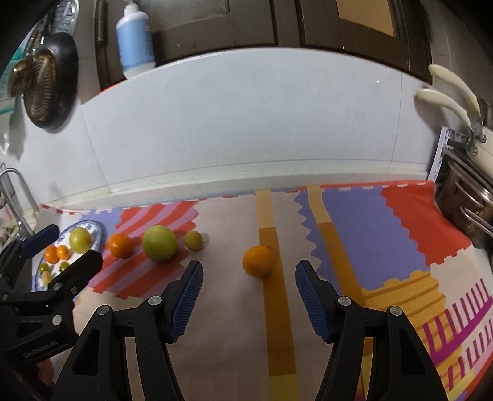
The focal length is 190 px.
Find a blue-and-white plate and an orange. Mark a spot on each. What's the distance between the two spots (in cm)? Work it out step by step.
Blue-and-white plate: pixel (95, 227), depth ≈ 29.4 cm
Orange: pixel (257, 259), depth ≈ 20.1 cm
Offset in the image plane ≈ 32.5 cm
Depth offset = 29.4 - 20.1 = 9.3 cm
Distance = √(offset in the image plane² + depth offset²) = √(32.5² + 9.3²) = 33.8 cm
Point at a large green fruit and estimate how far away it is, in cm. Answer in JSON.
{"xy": [160, 244], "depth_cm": 22.0}
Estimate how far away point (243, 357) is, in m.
0.14
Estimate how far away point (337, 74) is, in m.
0.20
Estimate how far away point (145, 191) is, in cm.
31.9
